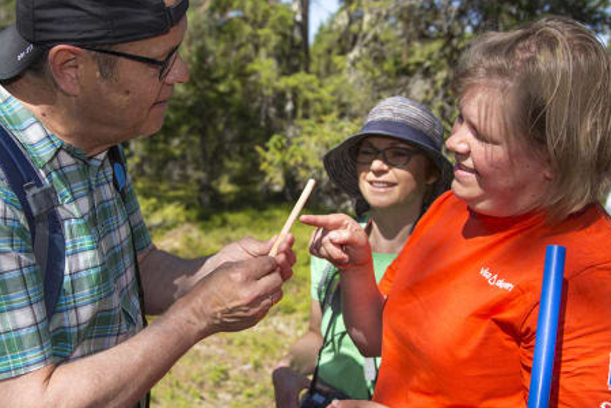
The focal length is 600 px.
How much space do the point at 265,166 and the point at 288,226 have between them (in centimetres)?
1085

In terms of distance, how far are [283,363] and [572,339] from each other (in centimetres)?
149

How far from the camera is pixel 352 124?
9.27 m

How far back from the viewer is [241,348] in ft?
23.0

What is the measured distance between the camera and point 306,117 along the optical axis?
14797 millimetres

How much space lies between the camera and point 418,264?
1.76 metres

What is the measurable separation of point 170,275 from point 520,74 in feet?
4.27

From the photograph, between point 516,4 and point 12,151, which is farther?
point 516,4

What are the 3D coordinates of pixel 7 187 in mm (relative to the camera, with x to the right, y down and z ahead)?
(-683, -39, 1336)

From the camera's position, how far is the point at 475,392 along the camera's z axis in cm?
146

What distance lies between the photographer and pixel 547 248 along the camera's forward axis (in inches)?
48.1

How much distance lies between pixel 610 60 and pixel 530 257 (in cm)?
50

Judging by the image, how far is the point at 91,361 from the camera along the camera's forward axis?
52.7 inches

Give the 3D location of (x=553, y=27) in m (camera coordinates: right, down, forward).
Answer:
(0.59, -0.42, 1.50)

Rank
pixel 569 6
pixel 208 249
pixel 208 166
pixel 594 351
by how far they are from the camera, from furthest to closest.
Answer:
pixel 208 166 > pixel 208 249 > pixel 569 6 > pixel 594 351

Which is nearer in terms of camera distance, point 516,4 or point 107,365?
point 107,365

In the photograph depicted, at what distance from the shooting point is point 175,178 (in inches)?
786

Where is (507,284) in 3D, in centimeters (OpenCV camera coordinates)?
(47, 19, 144)

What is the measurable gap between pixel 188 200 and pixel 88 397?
14.8 m

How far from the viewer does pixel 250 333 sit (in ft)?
24.8

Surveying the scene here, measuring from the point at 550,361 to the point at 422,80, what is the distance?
24.8 feet

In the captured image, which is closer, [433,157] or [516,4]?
[433,157]

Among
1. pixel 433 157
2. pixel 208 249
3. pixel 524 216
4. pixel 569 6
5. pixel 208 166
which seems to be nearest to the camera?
pixel 524 216
